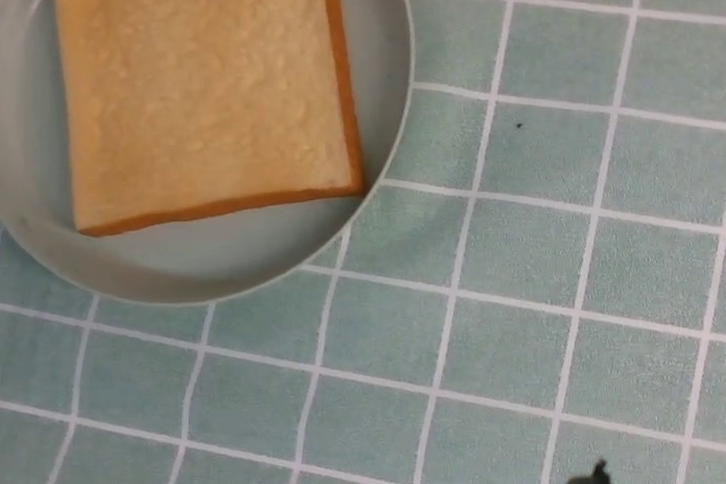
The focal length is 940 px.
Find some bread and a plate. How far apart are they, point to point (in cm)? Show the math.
Bread: at (200, 10), depth ~ 36.3 cm
Plate: at (196, 261), depth ~ 38.2 cm
Offset across the image ~ 9.5 cm
Depth offset = 38.2 - 36.3 = 1.9 cm
Straight-line distance = sqrt(offset across the image**2 + depth offset**2) = sqrt(9.5**2 + 1.9**2) = 9.7 cm
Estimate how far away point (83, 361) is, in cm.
38.6
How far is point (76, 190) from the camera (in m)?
0.372
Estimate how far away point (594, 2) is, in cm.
36.4
